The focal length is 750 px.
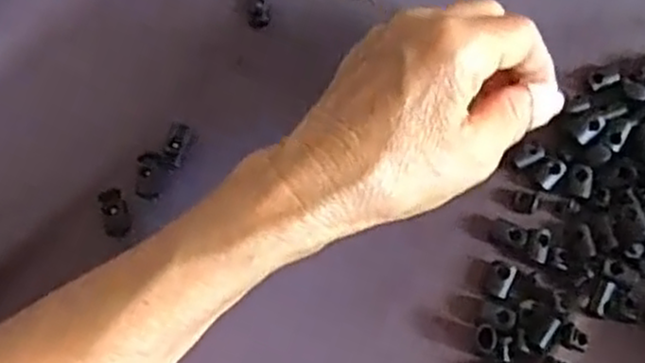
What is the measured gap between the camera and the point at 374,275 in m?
0.313

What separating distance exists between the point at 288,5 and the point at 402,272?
147mm

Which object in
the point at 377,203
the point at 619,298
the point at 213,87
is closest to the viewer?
the point at 377,203

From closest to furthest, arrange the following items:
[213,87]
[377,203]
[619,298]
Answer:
1. [377,203]
2. [619,298]
3. [213,87]

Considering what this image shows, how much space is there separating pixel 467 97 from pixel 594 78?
0.101 meters

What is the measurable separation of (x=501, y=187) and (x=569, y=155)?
0.033 m

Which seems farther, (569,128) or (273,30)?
(273,30)

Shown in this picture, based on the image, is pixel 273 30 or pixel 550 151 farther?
pixel 273 30

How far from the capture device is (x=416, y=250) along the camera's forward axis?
0.316 meters

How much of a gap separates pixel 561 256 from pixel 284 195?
0.124 m

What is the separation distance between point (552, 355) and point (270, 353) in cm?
11.1

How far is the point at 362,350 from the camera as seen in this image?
1.003 ft

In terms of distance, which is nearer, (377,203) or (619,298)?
(377,203)

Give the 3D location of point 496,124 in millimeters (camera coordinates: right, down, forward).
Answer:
(66, -21, 278)

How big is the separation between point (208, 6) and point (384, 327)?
181 millimetres

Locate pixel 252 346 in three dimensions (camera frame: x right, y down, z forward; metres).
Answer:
(-0.027, 0.065, 0.306)

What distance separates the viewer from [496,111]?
28.7cm

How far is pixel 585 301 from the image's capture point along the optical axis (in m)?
0.301

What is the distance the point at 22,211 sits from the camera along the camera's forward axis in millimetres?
342

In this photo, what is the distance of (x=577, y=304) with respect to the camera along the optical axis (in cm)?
30.1

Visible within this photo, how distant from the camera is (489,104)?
0.290 meters

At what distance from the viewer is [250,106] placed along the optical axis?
35.7 centimetres

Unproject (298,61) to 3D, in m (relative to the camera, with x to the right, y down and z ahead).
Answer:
(-0.011, -0.058, 0.362)
